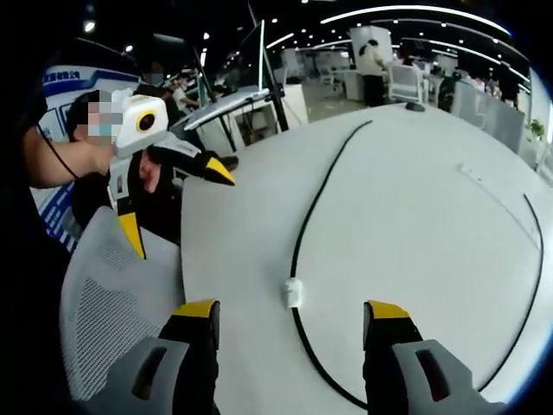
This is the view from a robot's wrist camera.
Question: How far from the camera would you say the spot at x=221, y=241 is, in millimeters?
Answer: 270 millimeters

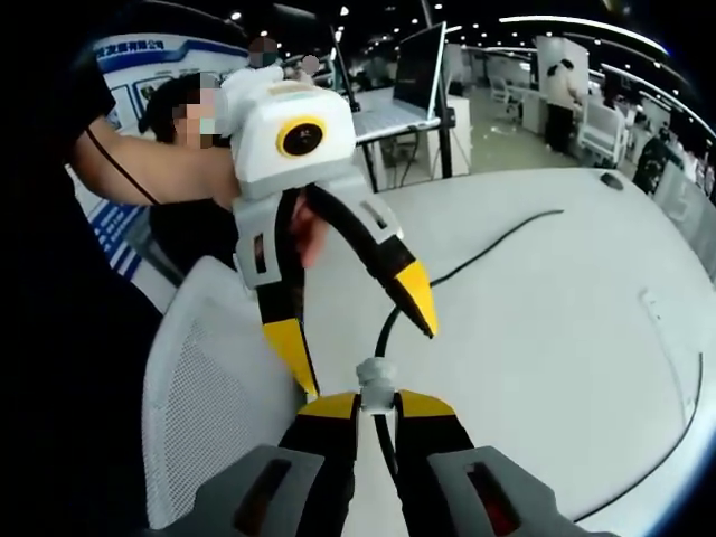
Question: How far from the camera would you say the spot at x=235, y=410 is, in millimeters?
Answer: 213 millimeters

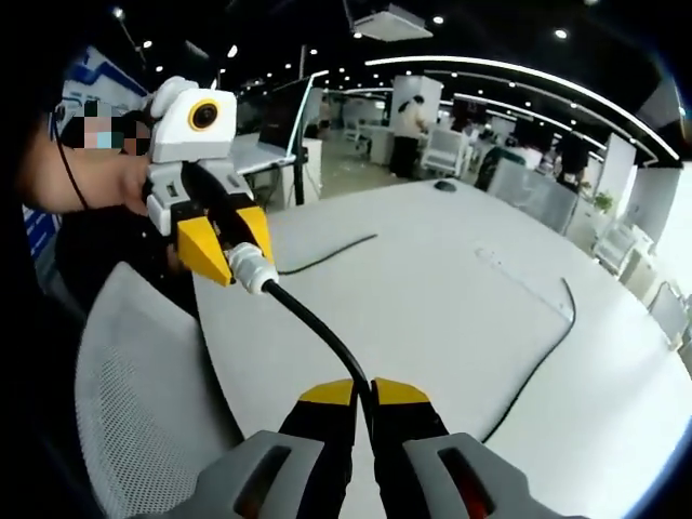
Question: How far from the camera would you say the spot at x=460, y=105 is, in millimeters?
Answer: 2499 millimeters

